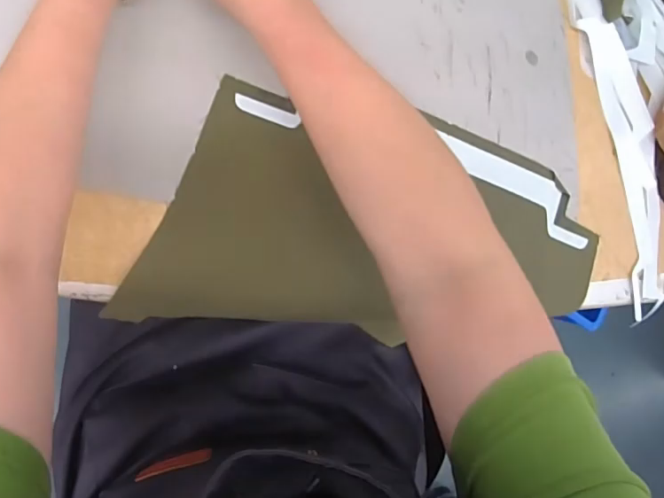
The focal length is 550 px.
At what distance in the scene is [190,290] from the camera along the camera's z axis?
383 millimetres

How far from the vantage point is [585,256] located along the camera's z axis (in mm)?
449

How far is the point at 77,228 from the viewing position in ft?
1.149

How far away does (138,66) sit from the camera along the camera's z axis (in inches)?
14.12

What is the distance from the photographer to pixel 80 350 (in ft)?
1.646

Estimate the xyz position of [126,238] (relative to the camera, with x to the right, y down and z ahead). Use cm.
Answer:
(-14.0, -0.5, 35.9)

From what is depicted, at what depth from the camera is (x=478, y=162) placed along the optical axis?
1.369 feet

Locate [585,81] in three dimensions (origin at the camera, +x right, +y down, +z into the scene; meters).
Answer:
(0.247, -0.136, 0.460)

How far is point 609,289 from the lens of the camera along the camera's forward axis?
0.456 metres

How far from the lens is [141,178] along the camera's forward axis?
35.9 centimetres

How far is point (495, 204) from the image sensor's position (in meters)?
0.421
